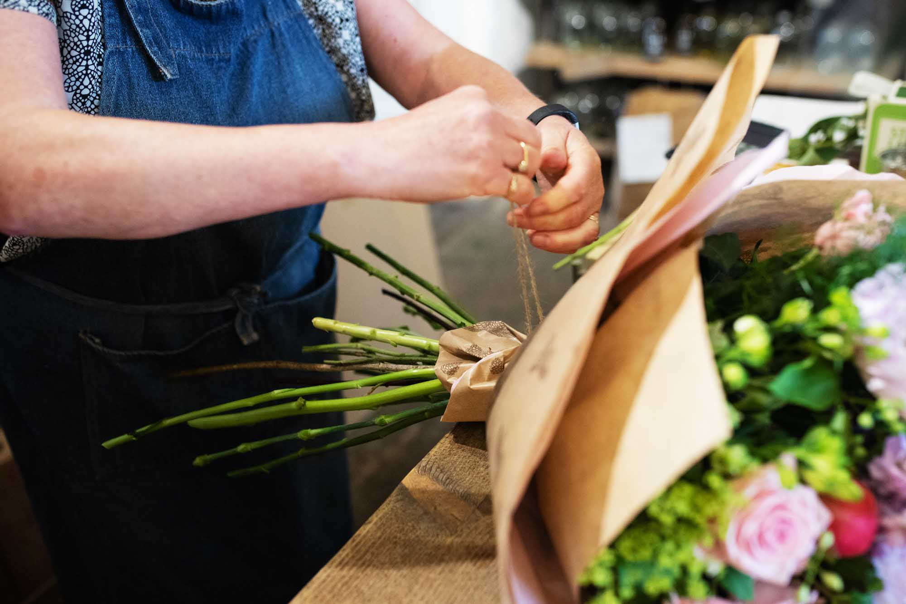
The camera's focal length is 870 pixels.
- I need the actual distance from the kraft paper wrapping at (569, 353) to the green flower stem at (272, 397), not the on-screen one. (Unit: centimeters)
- 31.7 cm
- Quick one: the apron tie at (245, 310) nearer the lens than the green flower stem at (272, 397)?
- no
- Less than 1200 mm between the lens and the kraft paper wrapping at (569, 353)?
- yes
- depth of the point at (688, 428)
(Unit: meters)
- 0.475 m
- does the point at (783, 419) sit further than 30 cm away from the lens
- yes
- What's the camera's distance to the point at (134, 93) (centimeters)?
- 77.7 cm
